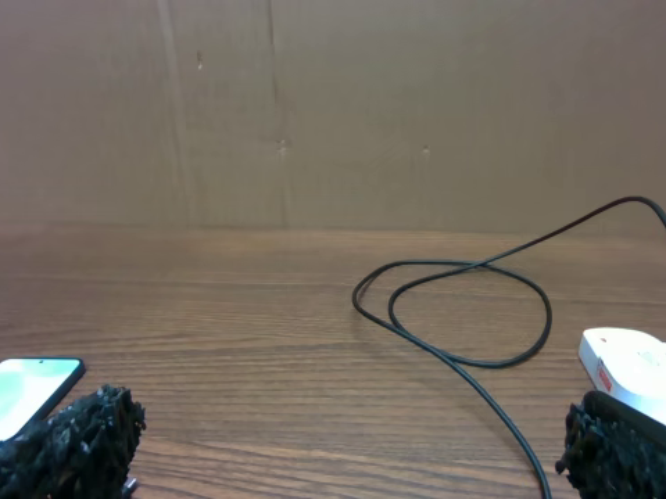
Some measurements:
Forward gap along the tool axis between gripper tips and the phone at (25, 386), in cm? 20.3 cm
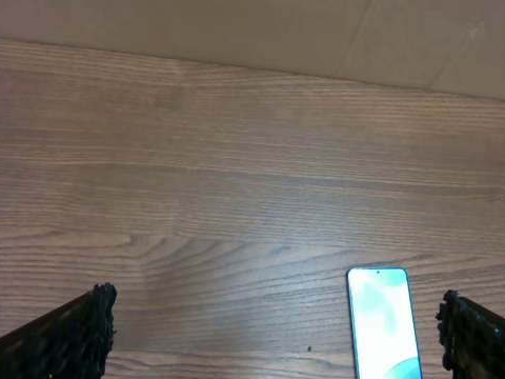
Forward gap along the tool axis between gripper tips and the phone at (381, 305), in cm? 23.1 cm
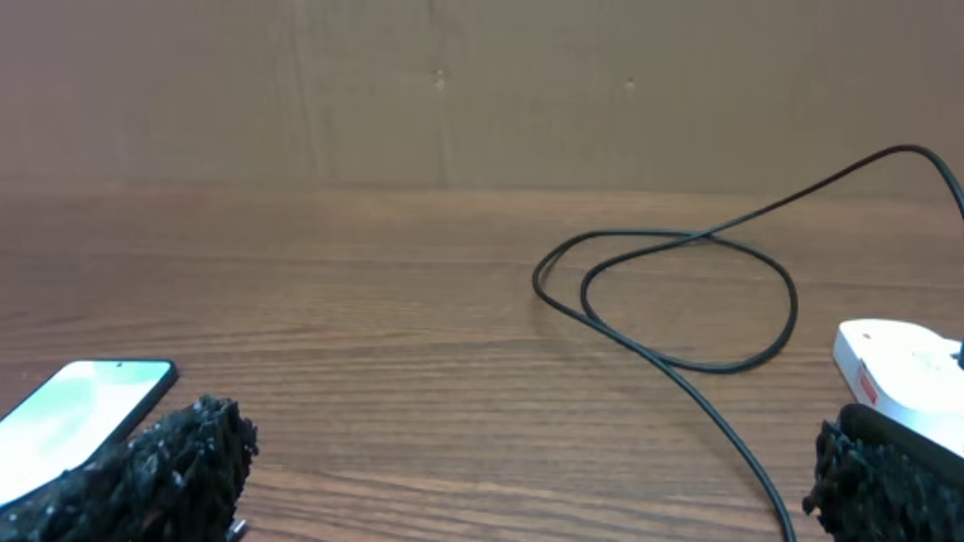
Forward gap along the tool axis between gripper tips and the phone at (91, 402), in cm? 19.9 cm
